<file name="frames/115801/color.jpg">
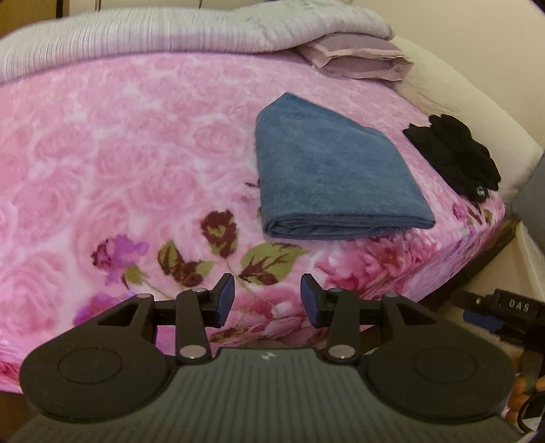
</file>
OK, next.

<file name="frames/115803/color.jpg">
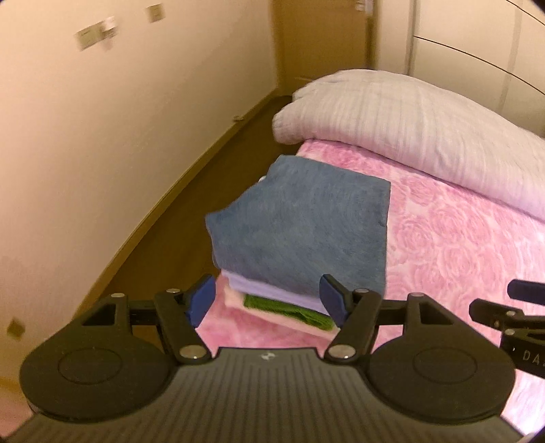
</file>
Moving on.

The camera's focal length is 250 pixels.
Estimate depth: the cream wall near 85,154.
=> 87.4 cm.
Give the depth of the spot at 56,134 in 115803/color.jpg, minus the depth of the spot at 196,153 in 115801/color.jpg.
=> 35.2 cm.
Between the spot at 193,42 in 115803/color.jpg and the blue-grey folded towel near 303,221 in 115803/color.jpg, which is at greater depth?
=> The spot at 193,42 in 115803/color.jpg.
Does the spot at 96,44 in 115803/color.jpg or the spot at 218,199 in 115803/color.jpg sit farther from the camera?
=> The spot at 218,199 in 115803/color.jpg.
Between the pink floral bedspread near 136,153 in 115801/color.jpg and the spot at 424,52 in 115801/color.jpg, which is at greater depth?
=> The spot at 424,52 in 115801/color.jpg.
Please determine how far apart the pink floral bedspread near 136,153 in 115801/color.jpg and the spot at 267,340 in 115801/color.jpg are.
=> 31.0 cm.
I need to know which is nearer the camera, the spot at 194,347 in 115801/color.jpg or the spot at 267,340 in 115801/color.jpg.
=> The spot at 194,347 in 115801/color.jpg.
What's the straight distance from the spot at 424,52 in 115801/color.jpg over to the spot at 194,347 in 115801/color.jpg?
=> 131.2 cm.
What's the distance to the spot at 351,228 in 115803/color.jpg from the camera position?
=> 38.6 cm.
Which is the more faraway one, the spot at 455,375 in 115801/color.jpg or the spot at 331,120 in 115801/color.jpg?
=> The spot at 331,120 in 115801/color.jpg.
